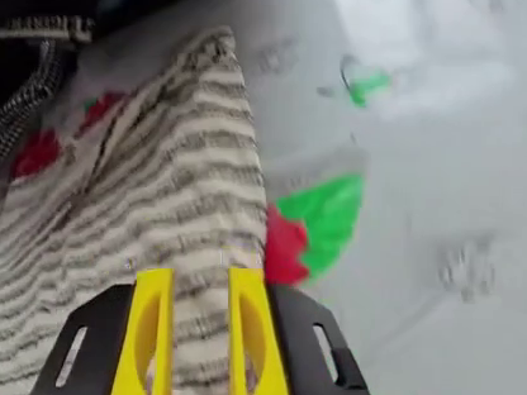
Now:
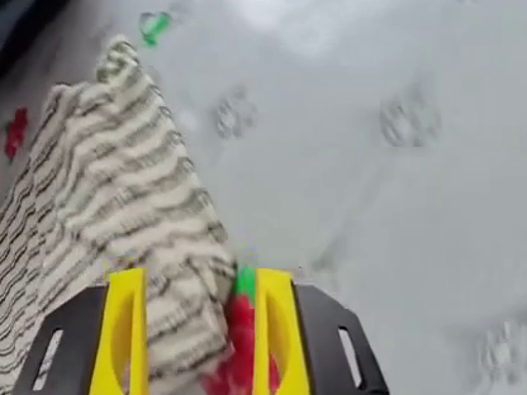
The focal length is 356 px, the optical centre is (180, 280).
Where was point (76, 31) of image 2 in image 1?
[226, 27]
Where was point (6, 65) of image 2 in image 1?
[108, 29]
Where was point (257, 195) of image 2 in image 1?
[463, 387]
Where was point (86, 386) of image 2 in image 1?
moved
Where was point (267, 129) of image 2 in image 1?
[499, 315]
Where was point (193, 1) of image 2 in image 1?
[429, 81]
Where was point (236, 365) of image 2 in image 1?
out of view
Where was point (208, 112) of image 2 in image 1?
[430, 249]
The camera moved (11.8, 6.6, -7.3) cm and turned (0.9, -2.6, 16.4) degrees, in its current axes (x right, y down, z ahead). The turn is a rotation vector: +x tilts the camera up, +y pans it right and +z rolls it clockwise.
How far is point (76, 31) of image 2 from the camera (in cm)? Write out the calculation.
Match in image 1: (226, 27)
Lens distortion: too large to triangulate
Depth by eye ≈ 37.4 cm
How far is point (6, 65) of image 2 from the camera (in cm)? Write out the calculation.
Match in image 1: (108, 29)
Lens distortion: too large to triangulate
Depth by eye ≈ 49.1 cm
